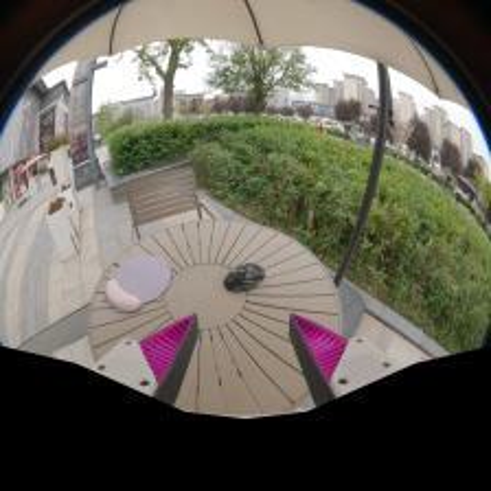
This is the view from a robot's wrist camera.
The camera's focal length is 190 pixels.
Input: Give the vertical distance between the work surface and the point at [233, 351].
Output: Approx. 0.0 inches
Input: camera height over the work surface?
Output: Approx. 18.2 inches
